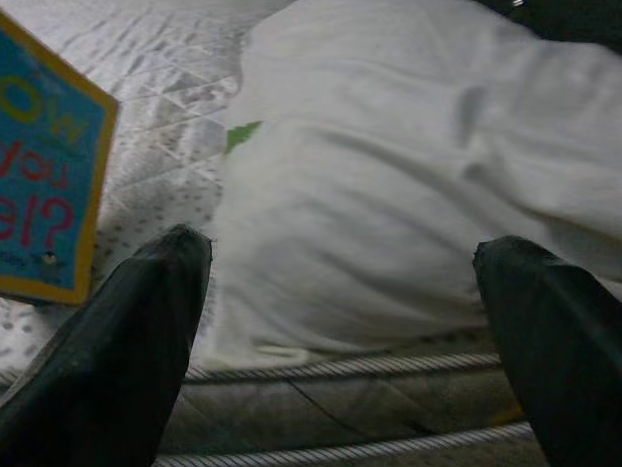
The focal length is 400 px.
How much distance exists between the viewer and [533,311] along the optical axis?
7.7cm

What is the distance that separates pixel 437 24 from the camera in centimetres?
30.6

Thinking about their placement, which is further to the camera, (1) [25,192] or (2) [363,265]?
(1) [25,192]

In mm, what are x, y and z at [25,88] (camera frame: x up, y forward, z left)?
(106, 296, 208)

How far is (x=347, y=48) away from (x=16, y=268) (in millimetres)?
282

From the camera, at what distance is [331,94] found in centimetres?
27.4

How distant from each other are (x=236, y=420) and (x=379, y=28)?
12.13 inches

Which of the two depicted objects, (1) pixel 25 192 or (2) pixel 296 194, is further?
(1) pixel 25 192

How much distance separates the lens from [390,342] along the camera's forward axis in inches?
10.32

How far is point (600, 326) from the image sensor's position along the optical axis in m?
0.06

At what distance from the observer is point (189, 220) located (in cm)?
39.0

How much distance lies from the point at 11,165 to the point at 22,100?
0.169 feet

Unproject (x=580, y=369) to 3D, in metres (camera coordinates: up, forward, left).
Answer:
(-0.022, 0.065, -0.043)

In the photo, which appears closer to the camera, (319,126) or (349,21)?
(319,126)

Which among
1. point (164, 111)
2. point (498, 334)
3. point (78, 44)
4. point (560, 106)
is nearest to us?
point (498, 334)

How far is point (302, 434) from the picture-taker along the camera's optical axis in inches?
11.00

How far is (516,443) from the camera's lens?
0.32m

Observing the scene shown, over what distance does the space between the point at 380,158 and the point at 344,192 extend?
2.8 cm

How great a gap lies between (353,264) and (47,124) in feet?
0.85

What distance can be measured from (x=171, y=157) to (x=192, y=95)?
0.20 m

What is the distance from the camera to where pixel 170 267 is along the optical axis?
0.245 ft

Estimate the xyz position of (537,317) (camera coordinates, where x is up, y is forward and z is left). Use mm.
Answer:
(-16, 75, -42)

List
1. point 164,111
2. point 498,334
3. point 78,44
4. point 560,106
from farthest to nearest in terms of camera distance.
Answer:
point 78,44, point 164,111, point 560,106, point 498,334
